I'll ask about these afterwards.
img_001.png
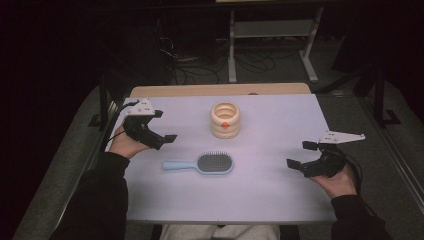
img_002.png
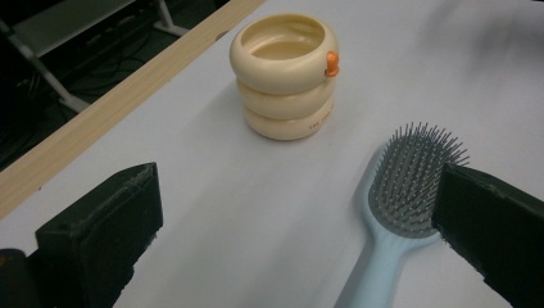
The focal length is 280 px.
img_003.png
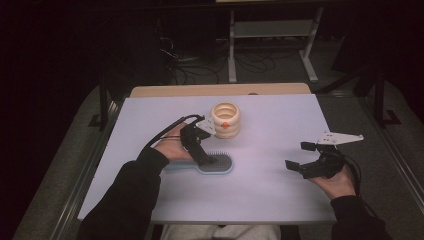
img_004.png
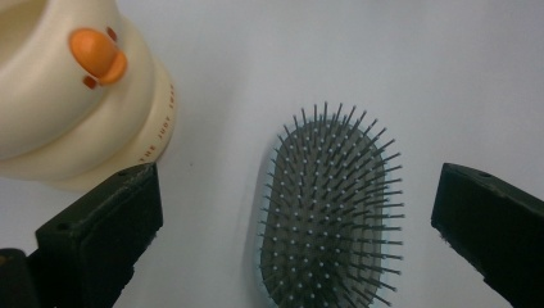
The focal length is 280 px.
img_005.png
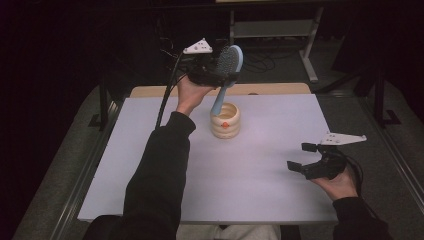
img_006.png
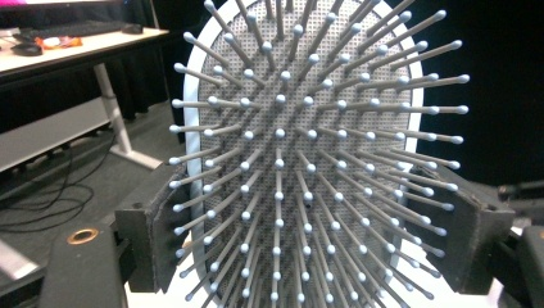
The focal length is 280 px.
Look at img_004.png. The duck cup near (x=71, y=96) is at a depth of 11 cm.
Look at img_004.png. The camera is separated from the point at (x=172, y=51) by 22 cm.
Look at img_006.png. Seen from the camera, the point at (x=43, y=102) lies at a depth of 143 cm.
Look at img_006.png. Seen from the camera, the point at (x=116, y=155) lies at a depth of 176 cm.
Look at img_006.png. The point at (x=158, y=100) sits 238 cm from the camera.
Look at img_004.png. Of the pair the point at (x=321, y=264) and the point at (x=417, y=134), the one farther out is the point at (x=417, y=134).
